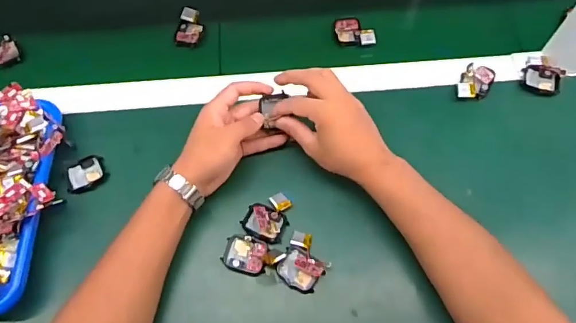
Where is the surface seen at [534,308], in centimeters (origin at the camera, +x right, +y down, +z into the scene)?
(21.0, 12.5, 37.6)

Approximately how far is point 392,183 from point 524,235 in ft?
0.670

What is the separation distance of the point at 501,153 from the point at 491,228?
93 mm

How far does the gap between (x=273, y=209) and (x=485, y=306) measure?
0.750ft

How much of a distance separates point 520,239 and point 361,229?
201mm

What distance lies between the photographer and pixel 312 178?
51.6 centimetres

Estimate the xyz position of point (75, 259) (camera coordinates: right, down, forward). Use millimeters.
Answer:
(-246, 113, 512)

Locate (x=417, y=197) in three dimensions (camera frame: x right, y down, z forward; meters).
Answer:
(0.128, 0.036, 0.439)

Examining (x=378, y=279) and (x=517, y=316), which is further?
(x=378, y=279)

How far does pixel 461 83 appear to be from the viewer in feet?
1.803

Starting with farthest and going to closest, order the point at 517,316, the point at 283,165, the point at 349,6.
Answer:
the point at 349,6 > the point at 283,165 > the point at 517,316

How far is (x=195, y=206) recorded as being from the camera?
46.7 cm

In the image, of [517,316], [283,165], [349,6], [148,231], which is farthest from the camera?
[349,6]

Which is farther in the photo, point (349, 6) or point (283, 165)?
point (349, 6)

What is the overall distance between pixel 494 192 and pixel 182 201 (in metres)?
0.374

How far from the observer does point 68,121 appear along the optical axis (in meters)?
0.533

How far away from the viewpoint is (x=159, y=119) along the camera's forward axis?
0.574 metres

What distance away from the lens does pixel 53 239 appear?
19.32 inches

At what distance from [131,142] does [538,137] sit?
0.506m

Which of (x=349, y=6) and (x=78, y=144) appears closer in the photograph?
(x=78, y=144)

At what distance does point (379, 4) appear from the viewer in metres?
0.814

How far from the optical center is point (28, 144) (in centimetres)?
50.2

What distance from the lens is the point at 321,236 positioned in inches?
19.22
